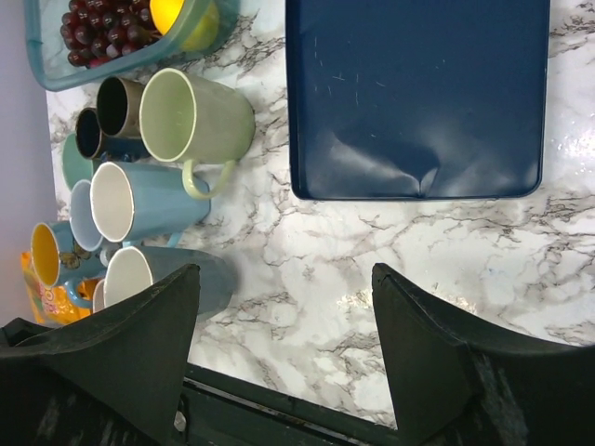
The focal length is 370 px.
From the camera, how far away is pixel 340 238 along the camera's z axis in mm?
353

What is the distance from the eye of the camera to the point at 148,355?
9.8 cm

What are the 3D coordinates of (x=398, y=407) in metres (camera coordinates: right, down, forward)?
(0.030, 0.056, 0.110)

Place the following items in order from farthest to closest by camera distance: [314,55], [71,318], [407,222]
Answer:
[71,318]
[314,55]
[407,222]

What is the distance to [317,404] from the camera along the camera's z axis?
0.39m

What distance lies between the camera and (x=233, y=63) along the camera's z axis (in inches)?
16.15

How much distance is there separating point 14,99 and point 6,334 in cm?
56.4

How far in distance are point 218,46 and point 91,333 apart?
40.6cm

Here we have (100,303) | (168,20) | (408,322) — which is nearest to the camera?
(408,322)

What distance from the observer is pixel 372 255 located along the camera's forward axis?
1.103 feet

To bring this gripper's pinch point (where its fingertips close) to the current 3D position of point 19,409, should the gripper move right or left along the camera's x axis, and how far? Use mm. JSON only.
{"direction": "left", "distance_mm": 38}

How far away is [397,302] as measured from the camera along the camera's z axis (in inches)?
4.27

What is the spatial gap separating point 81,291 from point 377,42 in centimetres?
46.1

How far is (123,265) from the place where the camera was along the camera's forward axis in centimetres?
35.1

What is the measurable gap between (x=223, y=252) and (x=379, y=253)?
0.20 meters

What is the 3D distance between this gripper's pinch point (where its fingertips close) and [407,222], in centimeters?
19.5

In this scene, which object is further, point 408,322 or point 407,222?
point 407,222

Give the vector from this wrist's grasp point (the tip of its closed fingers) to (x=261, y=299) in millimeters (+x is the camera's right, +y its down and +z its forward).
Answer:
(-38, 65, 267)

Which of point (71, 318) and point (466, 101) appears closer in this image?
point (466, 101)

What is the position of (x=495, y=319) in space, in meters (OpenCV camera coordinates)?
(0.153, 0.074, 0.283)

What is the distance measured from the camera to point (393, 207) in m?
0.32

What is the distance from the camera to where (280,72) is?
1.235ft

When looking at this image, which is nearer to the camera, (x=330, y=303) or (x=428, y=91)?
(x=428, y=91)

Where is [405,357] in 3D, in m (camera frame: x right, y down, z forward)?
(0.029, 0.037, 0.101)

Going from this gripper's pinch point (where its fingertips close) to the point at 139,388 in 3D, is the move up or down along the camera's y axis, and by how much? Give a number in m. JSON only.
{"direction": "down", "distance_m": 0.022}

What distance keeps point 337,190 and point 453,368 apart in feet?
0.93
